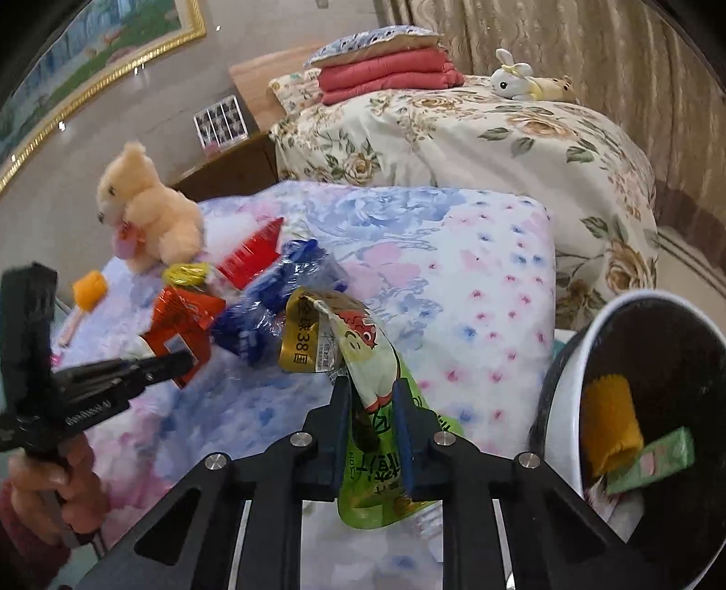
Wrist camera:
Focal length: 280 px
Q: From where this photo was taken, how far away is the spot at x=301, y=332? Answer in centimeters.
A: 13.2
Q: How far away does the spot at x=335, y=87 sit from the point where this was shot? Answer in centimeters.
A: 98.7
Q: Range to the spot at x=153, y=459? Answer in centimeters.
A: 14.1
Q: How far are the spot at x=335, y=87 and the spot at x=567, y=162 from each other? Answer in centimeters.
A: 101.4
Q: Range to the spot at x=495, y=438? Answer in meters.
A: 0.119
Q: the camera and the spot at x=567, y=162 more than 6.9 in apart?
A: yes
